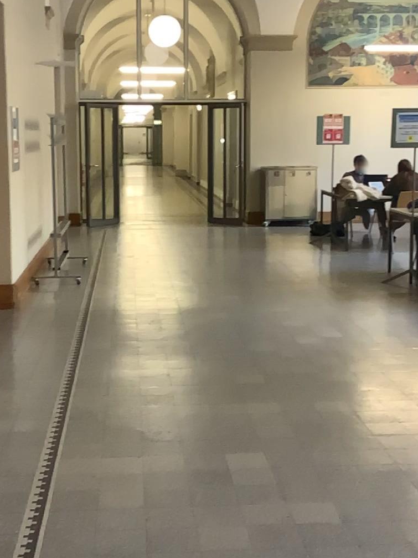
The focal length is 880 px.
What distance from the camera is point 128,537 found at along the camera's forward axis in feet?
11.3

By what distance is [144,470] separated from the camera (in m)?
4.10

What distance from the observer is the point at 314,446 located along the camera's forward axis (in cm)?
442

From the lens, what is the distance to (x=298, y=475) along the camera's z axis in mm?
4069
